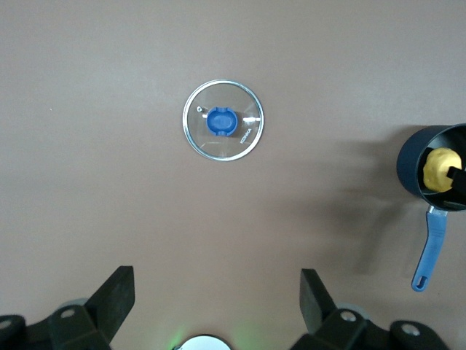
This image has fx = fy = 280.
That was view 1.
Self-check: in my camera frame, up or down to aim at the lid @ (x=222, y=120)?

Shift up.

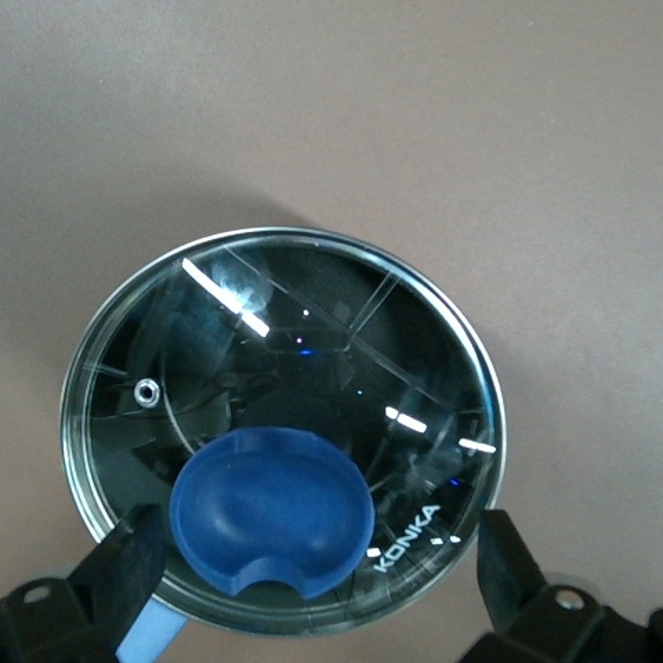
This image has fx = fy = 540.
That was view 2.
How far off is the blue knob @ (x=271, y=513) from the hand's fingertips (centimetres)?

My estimate: 1.8cm.

